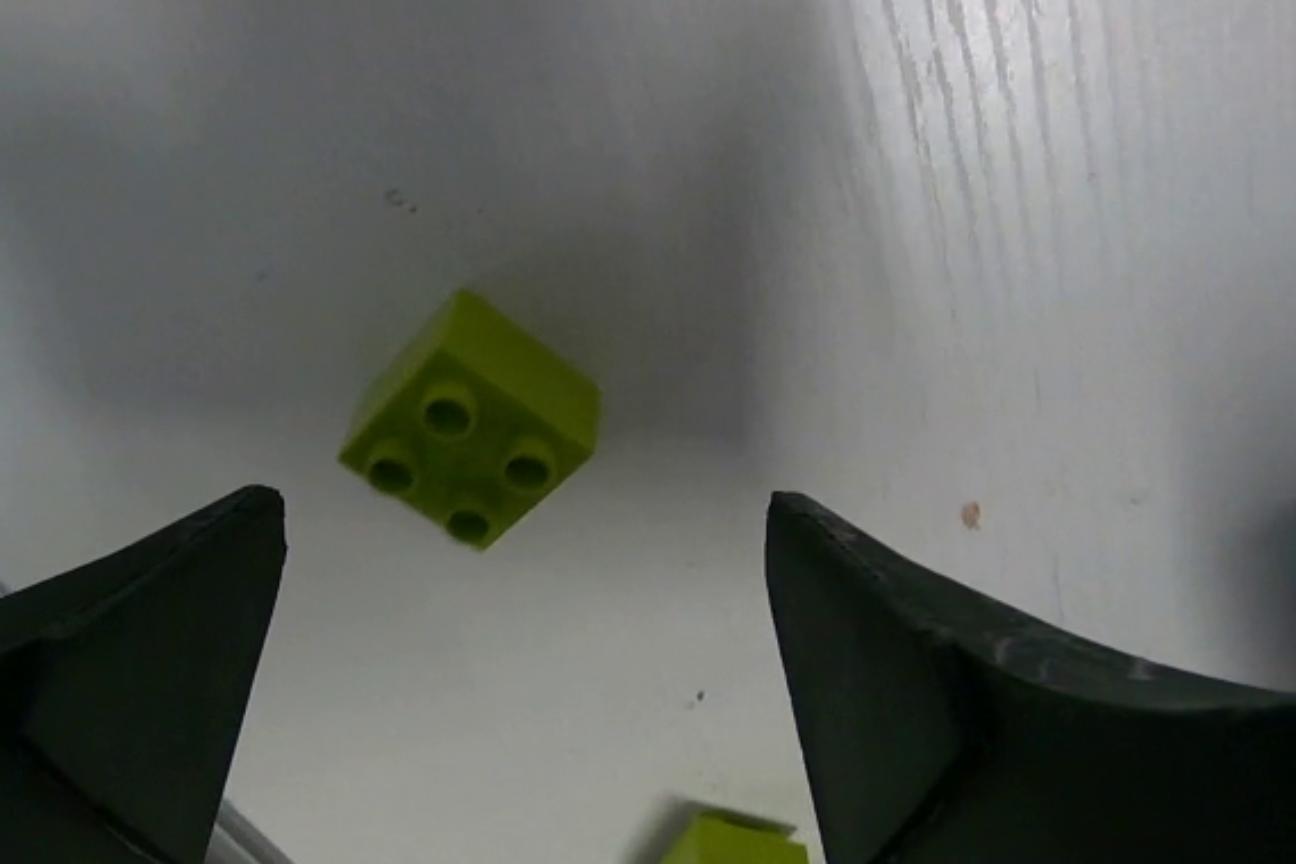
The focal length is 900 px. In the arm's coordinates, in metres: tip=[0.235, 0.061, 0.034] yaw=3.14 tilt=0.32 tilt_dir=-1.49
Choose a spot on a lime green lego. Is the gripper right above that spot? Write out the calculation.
Lime green lego: at (480, 421)
Spot straight below the gripper: (520, 501)
Error right in the image ≈ -0.006 m
Error up in the image ≈ 0.016 m
Image right, in the arm's axes = (cos(yaw), sin(yaw)) = (cos(3.14), sin(3.14)) = (-1.000, 0.002)
Image up, in the arm's axes = (-sin(yaw), cos(yaw)) = (-0.002, -1.000)
Move = error right * image right + error up * image up = -0.006 * (-1.000, 0.002) + 0.016 * (-0.002, -1.000) = (0.006, -0.016) m
Goal = tip + move = (0.235, 0.061) + (0.006, -0.016) = (0.241, 0.045) m
Length of the move = sqrt(0.006^2 + (-0.016)^2) = 0.017 m
Lined up (within 0.02 m)? 0.017 < 0.02, so yes
